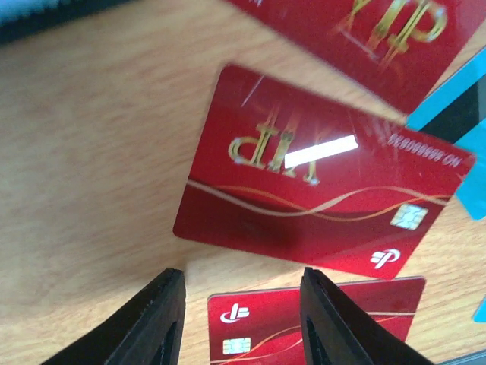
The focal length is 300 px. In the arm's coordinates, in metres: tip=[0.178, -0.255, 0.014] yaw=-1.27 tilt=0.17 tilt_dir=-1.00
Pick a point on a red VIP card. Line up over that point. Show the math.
Red VIP card: pixel (302, 178)
Where the gripper would land: (239, 270)
Error right in the image ≈ 0.019 m
Error up in the image ≈ 0.034 m
Image right, in the arm's axes = (cos(yaw), sin(yaw)) = (cos(-1.27), sin(-1.27)) = (0.296, -0.955)
Image up, in the arm's axes = (-sin(yaw), cos(yaw)) = (0.955, 0.296)
Move = error right × image right + error up × image up = 0.019 × (0.296, -0.955) + 0.034 × (0.955, 0.296) = (0.038, -0.008) m
New position = tip + move = (0.178, -0.255) + (0.038, -0.008) = (0.216, -0.263) m
Distance to move = √(0.038² + (-0.008)²) = 0.039 m
Lined up before moving (within 0.02 m)? 0.039 ≥ 0.02, so no
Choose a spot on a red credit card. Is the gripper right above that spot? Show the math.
Red credit card: pixel (254, 325)
Where the gripper would land: (239, 270)
Error right in the image ≈ 0.005 m
Error up in the image ≈ -0.027 m
Image right, in the arm's axes = (cos(yaw), sin(yaw)) = (cos(-1.27), sin(-1.27)) = (0.296, -0.955)
Image up, in the arm's axes = (-sin(yaw), cos(yaw)) = (0.955, 0.296)
Move = error right × image right + error up × image up = 0.005 × (0.296, -0.955) + (-0.027) × (0.955, 0.296) = (-0.024, -0.013) m
New position = tip + move = (0.178, -0.255) + (-0.024, -0.013) = (0.154, -0.268) m
Distance to move = √((-0.024)² + (-0.013)²) = 0.027 m
Lined up (within 0.02 m)? 0.027 ≥ 0.02, so no
